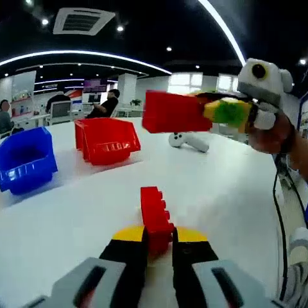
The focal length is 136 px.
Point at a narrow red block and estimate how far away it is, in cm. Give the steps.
Pixel: (155, 215)
Edge pixels: (142, 224), (169, 219)
Apparent size = √((169 - 142)² + (224 - 219)²) = 27 px
Real size ≈ 2.2 cm
Depth = focal length · real size / apparent size = 136 · 2.2 / 27 = 11.1 cm
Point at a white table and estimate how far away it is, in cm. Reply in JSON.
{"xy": [69, 212], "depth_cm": 13.6}
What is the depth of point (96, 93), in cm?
263.2
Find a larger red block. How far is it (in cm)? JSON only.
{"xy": [175, 112], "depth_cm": 9.1}
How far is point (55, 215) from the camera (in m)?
0.12
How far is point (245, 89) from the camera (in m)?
0.14
